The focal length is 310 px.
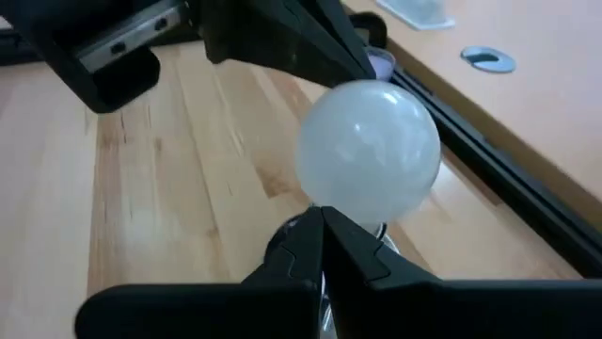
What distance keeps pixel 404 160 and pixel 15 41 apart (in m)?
0.53

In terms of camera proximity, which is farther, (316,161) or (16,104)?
(16,104)

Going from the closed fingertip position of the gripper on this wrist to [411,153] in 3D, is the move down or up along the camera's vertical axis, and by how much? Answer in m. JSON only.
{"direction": "up", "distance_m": 0.025}

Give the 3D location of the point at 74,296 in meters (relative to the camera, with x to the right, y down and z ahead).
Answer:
(-0.151, 0.084, 0.202)

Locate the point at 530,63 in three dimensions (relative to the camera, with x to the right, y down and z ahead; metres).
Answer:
(0.325, -0.151, 0.430)

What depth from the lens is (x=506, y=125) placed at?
12.93 inches

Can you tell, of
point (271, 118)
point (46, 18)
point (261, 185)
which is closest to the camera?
point (46, 18)

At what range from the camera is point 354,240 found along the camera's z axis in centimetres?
7.9

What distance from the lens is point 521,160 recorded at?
0.31 metres

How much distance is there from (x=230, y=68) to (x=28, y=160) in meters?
0.24

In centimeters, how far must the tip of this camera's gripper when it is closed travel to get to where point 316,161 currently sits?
2.9

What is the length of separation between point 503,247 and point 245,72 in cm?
34.3

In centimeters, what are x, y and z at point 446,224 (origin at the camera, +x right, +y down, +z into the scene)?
(11.9, 4.4, 25.1)

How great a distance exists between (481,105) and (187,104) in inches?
13.30

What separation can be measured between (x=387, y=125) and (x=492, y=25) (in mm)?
543

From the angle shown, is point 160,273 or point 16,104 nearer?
point 160,273

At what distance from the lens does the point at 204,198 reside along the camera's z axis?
262 mm

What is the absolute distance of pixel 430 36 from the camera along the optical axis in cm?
47.5

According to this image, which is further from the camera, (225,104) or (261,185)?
(225,104)

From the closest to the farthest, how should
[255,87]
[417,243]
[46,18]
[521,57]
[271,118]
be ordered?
[46,18] < [417,243] < [271,118] < [255,87] < [521,57]

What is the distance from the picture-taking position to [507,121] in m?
0.33

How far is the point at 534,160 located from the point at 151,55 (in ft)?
1.13

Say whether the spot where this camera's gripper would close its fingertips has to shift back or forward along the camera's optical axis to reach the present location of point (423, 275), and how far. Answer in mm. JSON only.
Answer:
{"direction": "back", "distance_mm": 46}

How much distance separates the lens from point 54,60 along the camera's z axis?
10.8 cm

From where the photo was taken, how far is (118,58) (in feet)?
0.46

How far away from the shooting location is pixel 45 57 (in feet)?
0.35

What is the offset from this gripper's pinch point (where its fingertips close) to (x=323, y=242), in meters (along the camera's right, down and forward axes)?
(-0.005, 0.000, -0.028)
